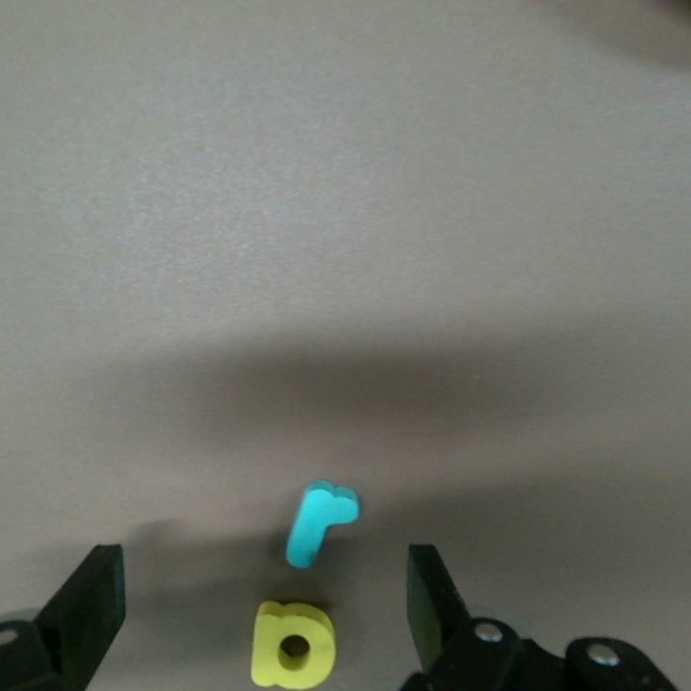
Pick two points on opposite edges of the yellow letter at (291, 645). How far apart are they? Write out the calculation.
Physical size ≈ 2.5 cm
Endpoints: (254, 644), (335, 648)
Size in pixels = √((335 - 254)² + (648 - 644)²) = 81 px
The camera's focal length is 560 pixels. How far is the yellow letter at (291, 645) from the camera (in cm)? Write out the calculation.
Distance from the camera = focal length × physical size / size in pixels = 560 × 2.5 / 81 = 17.3 cm
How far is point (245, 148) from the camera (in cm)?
16.1
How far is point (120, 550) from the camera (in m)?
0.15
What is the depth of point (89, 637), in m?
0.13
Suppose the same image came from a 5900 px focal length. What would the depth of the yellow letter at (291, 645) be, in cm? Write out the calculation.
Distance from the camera = focal length × physical size / size in pixels = 5900 × 2.5 / 81 = 182.1 cm
